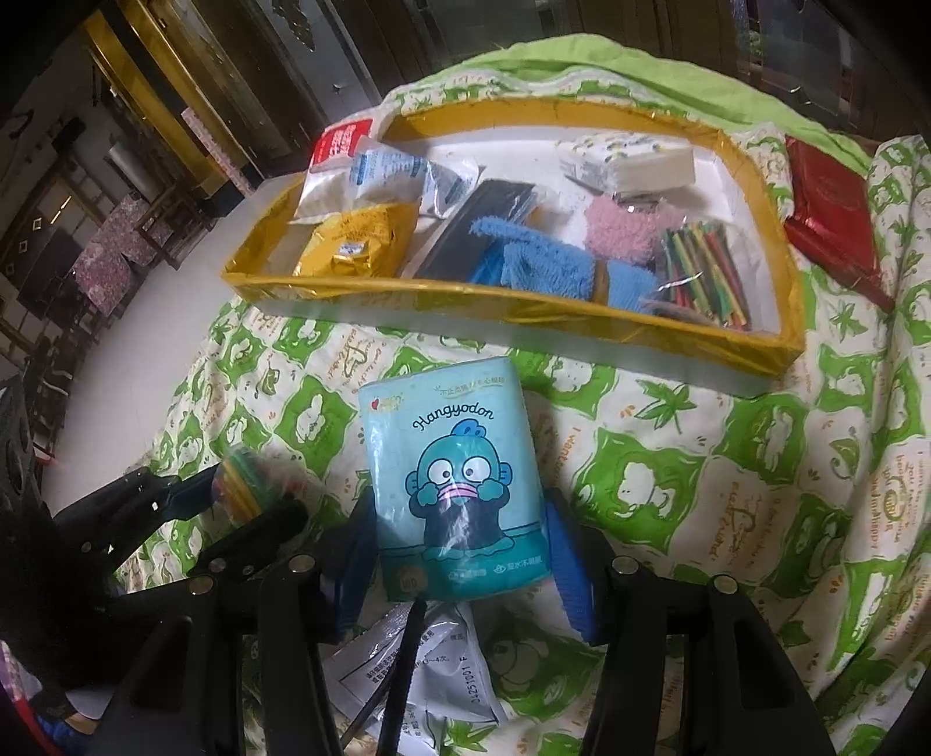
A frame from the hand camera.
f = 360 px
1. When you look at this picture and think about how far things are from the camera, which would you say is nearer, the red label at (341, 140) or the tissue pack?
tissue pack
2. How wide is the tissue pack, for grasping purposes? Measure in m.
0.050
